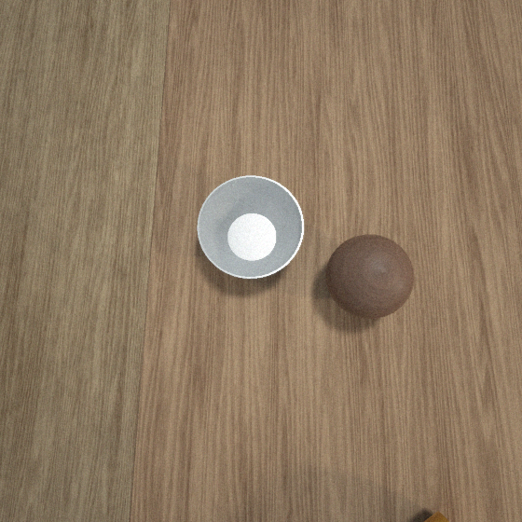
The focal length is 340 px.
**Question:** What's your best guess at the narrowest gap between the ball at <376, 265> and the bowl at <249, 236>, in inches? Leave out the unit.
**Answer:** 1.0

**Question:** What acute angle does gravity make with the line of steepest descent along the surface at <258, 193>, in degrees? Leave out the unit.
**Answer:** 30

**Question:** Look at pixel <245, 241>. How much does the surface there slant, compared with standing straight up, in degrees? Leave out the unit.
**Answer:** 90

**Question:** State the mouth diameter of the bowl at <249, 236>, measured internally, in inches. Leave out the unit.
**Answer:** 3.3

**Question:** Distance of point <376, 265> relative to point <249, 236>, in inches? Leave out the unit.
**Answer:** 4.6

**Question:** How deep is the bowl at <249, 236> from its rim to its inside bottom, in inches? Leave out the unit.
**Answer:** 1.4

